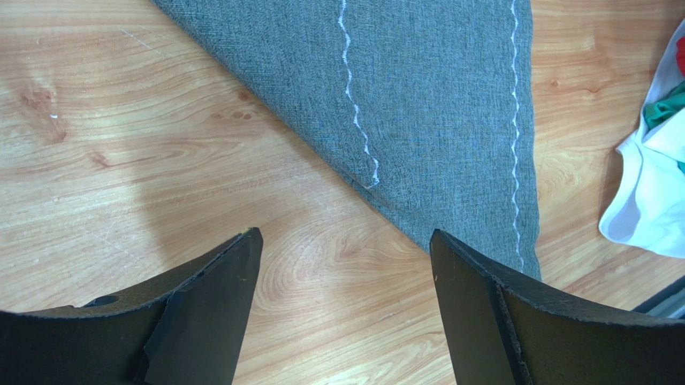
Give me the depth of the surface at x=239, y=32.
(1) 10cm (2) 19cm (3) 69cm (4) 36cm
(2)
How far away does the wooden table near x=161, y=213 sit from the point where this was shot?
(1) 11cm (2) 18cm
(2)
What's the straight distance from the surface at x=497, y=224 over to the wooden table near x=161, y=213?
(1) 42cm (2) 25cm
(2)
